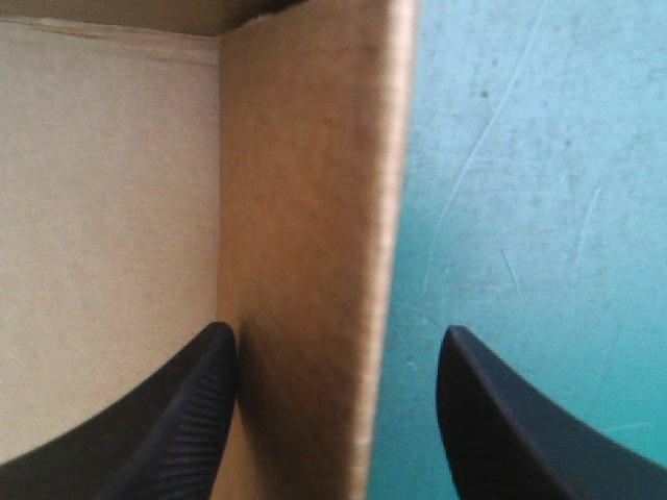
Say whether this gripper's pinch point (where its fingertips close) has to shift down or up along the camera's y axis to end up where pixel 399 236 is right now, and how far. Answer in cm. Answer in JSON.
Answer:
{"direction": "up", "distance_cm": 2.9}

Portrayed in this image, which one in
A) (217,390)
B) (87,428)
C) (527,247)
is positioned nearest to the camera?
(87,428)

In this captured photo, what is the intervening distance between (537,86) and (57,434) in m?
0.195

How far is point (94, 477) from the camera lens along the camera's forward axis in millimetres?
62

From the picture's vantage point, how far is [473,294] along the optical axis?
174 mm

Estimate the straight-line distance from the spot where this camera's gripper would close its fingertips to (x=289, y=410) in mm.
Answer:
22

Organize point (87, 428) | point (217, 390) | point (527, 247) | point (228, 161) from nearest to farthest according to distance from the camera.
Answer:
point (87, 428) < point (217, 390) < point (228, 161) < point (527, 247)

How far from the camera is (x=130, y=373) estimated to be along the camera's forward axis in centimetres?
17.5

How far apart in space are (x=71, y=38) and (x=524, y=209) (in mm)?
148

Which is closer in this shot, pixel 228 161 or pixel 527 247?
pixel 228 161

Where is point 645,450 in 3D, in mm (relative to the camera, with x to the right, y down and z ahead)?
(114, 82, 188)

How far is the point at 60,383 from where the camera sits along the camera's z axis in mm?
174

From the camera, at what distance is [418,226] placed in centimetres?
16.8

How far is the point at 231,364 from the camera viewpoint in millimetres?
114

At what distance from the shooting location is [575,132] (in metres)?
0.163

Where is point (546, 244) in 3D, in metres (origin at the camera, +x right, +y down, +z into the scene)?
(0.071, 0.006, 0.171)

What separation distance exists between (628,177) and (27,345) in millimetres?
203

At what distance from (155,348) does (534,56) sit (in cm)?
15.2

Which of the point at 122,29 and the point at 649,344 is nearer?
the point at 122,29

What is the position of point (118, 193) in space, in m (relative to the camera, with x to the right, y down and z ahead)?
(-0.067, -0.010, 0.161)

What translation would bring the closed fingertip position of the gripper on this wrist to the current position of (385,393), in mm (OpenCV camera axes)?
(17, 26, 58)

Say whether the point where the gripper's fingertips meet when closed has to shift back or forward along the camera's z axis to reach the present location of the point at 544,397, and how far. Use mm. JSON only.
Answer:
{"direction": "back", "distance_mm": 34}

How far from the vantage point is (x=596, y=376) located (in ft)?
0.596

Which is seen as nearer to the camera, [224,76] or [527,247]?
[224,76]

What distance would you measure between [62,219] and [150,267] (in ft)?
0.100

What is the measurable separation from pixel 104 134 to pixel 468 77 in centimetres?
11.2

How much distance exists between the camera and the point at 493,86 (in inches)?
6.25
